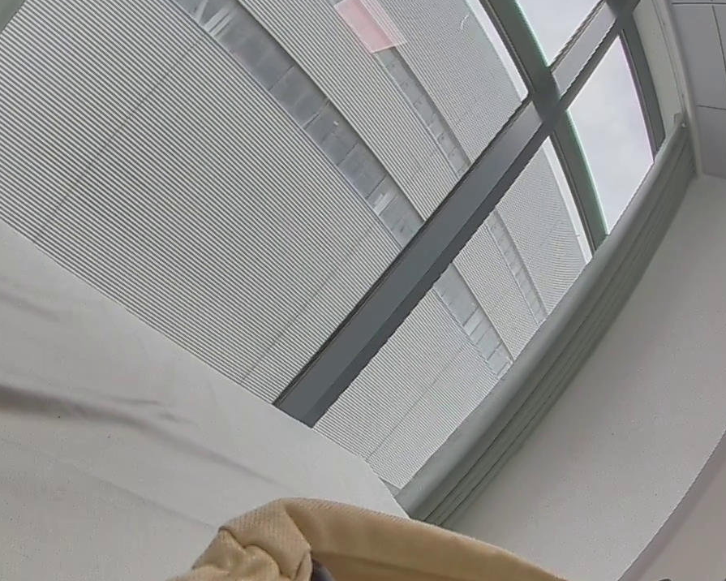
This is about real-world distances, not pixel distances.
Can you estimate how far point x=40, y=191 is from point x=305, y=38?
84.6 cm

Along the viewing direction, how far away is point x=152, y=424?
50.3 cm

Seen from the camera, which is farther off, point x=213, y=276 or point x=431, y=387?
Point x=431, y=387

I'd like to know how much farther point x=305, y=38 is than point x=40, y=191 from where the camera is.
31.1 cm

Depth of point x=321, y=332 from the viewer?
145.4 cm

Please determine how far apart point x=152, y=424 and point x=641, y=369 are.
216.9 cm

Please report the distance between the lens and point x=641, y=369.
189.7 cm

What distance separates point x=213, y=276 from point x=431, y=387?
97.4 cm

